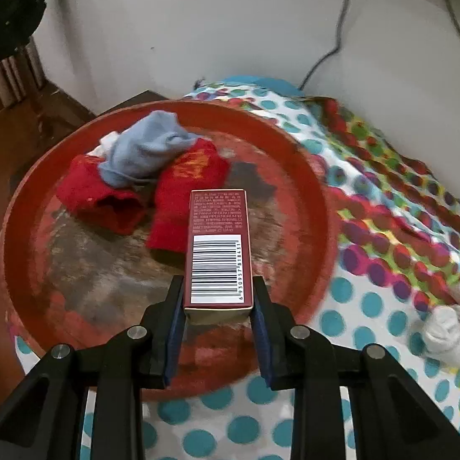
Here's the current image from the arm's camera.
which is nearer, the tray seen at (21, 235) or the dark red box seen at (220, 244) dark red box
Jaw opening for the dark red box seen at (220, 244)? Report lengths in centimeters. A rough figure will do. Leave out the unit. 3
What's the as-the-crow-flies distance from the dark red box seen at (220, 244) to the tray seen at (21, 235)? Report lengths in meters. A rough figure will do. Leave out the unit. 0.23
